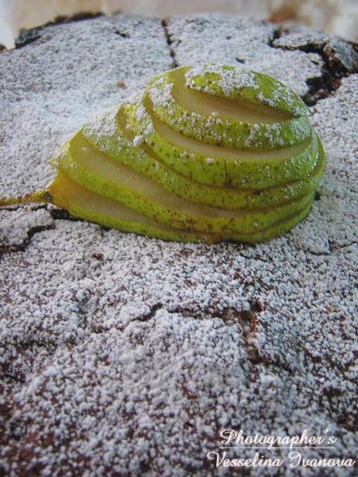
- the depth at the sliced pear @ <145, 223>?
- 196 mm
